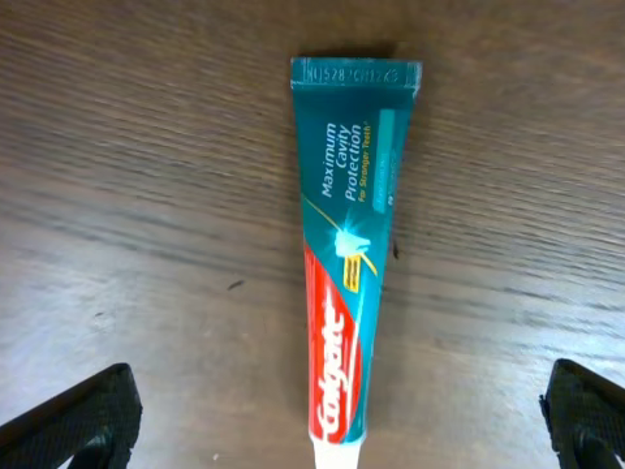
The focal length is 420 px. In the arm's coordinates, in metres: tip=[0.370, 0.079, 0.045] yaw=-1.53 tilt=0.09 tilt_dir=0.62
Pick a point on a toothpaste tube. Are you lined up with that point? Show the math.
Toothpaste tube: pixel (354, 93)
Where the gripper would land: (348, 307)
Error right in the picture ≈ 0.000 m
Error up in the picture ≈ 0.060 m
Picture right, in the arm's axes = (cos(yaw), sin(yaw)) = (cos(-1.53), sin(-1.53)) = (0.041, -0.999)
Picture up, in the arm's axes = (-sin(yaw), cos(yaw)) = (0.999, 0.041)
Move = error right · picture right + error up · picture up = 0.000 · (0.041, -0.999) + 0.060 · (0.999, 0.041) = (0.060, 0.002) m
Goal = tip + move = (0.370, 0.079) + (0.060, 0.002) = (0.430, 0.081) m
Distance to move = √(0.060² + 0.002²) = 0.060 m
Lined up (within 0.02 m)? 0.060 ≥ 0.02, so no
